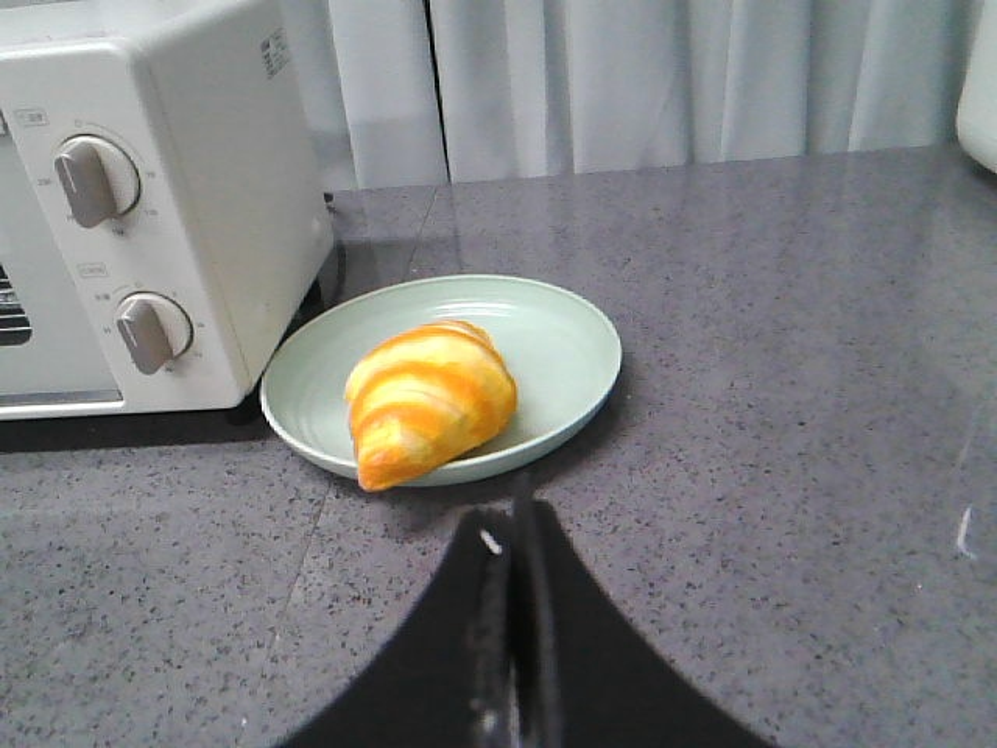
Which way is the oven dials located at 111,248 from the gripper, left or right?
Left.
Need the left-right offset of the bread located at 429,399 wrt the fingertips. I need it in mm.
33 mm to the left.
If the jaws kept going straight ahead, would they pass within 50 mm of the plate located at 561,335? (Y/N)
N.
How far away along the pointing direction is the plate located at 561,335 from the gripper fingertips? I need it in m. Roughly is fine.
Approx. 0.33 m.
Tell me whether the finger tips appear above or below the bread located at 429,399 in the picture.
Below.
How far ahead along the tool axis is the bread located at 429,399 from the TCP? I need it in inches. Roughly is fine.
Approx. 8 in.
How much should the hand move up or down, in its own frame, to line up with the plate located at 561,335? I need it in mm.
78 mm down.
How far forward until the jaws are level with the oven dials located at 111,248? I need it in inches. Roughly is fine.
Approx. 10 in.
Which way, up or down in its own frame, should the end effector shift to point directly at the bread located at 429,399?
Down.
